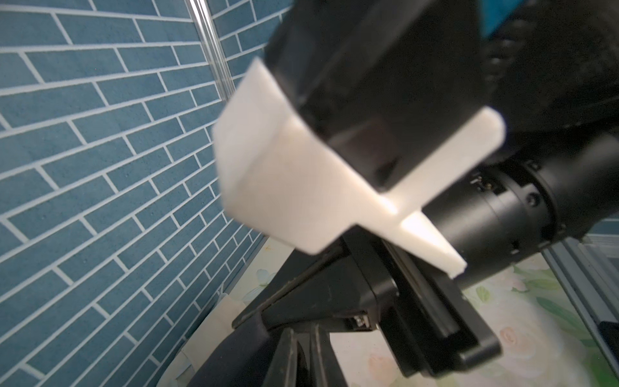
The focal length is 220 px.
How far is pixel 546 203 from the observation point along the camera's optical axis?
3.57 inches

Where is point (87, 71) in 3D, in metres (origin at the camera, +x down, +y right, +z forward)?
(-0.209, -0.348, 0.352)

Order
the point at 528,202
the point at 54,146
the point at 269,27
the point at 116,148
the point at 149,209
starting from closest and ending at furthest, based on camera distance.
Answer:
the point at 528,202, the point at 54,146, the point at 116,148, the point at 149,209, the point at 269,27

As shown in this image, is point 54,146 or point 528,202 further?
point 54,146

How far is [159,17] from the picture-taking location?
44.9cm

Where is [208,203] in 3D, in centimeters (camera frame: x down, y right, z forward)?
(-0.9, -24.8, 57.4)

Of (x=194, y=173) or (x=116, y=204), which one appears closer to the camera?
(x=116, y=204)

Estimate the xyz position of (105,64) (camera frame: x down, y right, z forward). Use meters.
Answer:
(-0.231, -0.337, 0.371)

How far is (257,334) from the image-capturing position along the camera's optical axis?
0.101m

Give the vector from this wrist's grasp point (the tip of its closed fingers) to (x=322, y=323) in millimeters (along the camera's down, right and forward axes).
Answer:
(4, 10, 13)

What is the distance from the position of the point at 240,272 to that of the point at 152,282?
234mm

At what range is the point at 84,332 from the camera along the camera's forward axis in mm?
353

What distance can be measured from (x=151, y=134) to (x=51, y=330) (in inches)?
13.34

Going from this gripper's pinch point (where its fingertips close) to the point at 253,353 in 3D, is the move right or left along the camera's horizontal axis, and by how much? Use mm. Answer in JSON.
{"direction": "left", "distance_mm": 22}

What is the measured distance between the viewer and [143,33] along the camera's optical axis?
0.422 m

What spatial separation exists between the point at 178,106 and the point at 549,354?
2.682ft

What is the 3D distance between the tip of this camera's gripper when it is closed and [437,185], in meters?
0.077

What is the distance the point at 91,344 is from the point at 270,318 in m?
0.454

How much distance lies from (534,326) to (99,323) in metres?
0.758

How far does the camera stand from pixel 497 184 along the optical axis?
0.092 metres

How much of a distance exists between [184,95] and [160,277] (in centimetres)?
38.9

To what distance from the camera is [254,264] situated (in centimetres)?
65.6

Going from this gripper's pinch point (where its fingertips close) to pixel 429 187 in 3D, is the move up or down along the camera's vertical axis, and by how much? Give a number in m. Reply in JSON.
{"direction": "up", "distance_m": 0.055}

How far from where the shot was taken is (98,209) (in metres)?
0.369

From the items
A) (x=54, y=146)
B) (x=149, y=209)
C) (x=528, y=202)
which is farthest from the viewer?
(x=149, y=209)

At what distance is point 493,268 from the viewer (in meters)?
0.099

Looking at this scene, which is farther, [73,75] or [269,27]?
[269,27]
